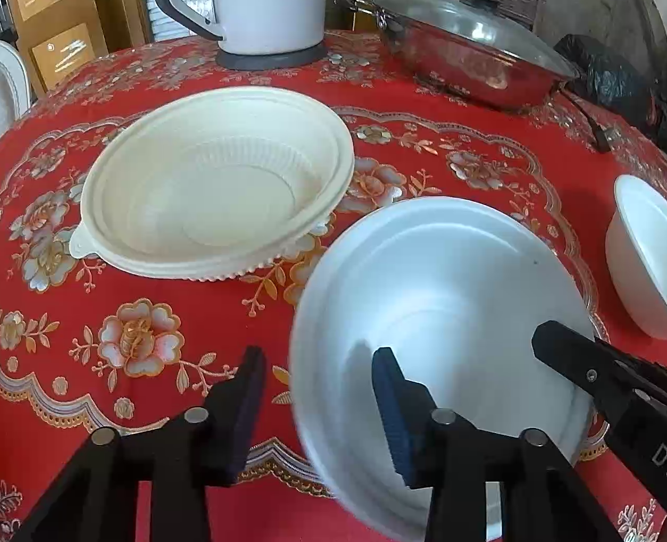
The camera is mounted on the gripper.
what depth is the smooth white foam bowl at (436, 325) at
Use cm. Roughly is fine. 15 cm
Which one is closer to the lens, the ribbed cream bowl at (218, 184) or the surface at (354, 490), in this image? the surface at (354, 490)
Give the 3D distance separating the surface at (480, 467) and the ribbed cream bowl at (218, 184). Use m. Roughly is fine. 0.20 m
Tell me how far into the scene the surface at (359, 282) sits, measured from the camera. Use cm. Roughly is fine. 12 cm
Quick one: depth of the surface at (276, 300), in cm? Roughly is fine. 16 cm
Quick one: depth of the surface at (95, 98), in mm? 283 mm
